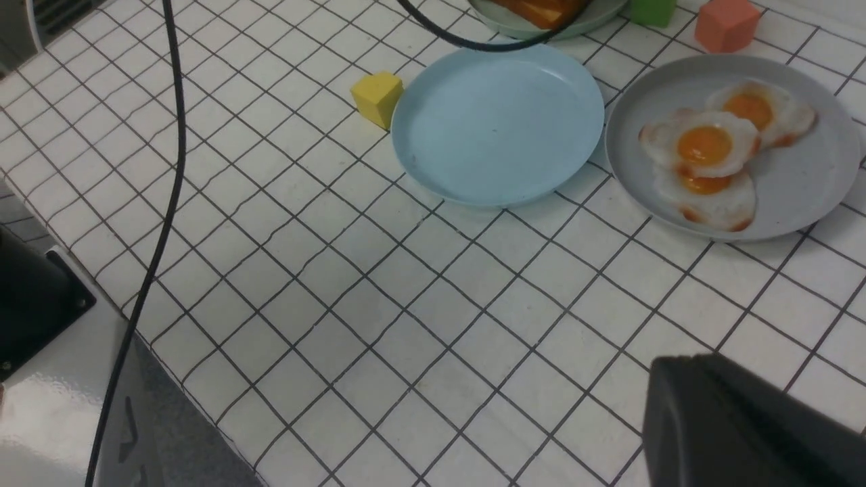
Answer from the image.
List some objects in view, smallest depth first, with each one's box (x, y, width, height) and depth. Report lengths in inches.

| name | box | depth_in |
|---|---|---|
| fried egg | [654, 166, 102, 66] | 18.6 |
| gray plate | [605, 55, 256, 186] | 18.7 |
| fried egg | [639, 109, 122, 69] | 19.5 |
| fried egg | [706, 81, 111, 67] | 19.7 |
| yellow block | [350, 72, 53, 58] | 21.9 |
| light blue plate | [392, 45, 212, 162] | 22.1 |

